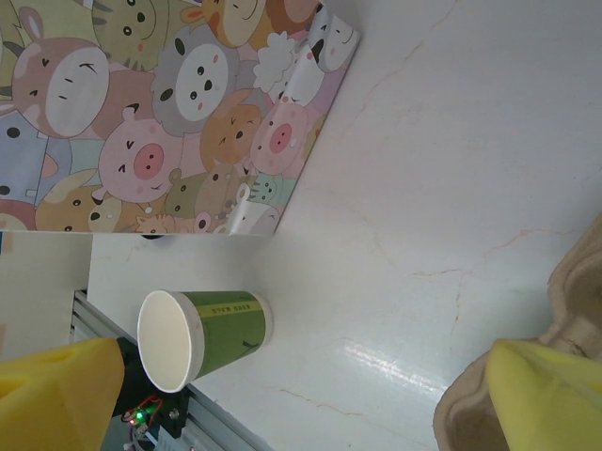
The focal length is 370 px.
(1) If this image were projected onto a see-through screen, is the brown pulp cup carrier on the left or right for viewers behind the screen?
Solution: left
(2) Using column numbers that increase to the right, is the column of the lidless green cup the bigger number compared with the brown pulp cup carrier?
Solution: no
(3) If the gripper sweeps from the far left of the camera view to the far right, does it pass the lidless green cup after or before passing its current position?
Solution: before
